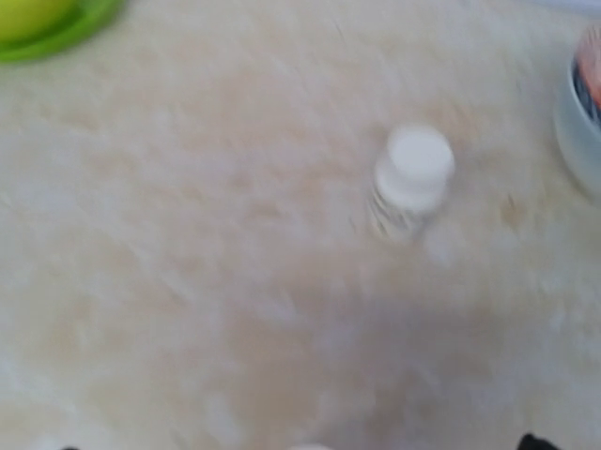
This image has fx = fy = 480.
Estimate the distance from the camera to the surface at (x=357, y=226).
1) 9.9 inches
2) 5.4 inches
1
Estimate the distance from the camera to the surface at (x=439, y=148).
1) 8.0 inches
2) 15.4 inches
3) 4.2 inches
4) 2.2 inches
1
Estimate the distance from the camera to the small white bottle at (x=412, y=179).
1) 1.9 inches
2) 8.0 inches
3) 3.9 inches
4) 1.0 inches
2
